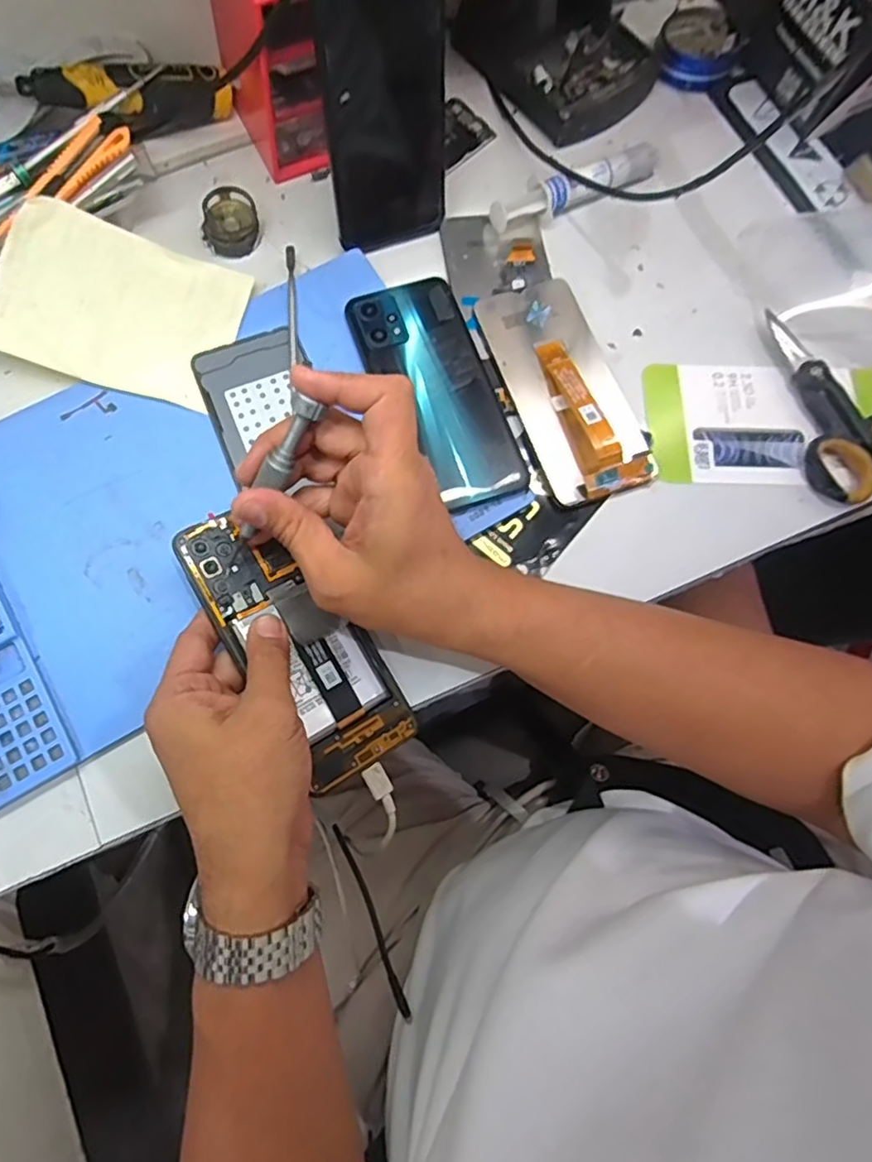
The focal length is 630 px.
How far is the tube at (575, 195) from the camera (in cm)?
45.2
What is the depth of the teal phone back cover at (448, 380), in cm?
40.9
